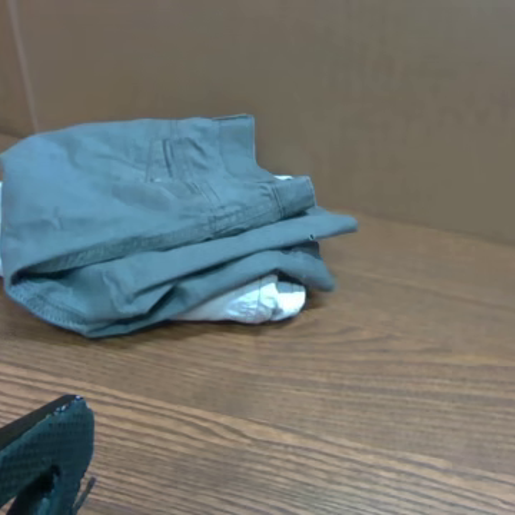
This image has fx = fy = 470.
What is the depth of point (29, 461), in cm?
7.5
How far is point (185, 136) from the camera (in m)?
0.494
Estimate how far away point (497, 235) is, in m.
0.613
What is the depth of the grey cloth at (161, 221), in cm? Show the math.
Actual span ≈ 25.4 cm
Edge pixels: (0, 242), (314, 202)
Span in pixels = √((314 − 0)² + (242 − 202)²) = 317 px
Distance from the camera = focal length × actual span / span in pixels = 470 × 25.4 / 317 = 37.7 cm
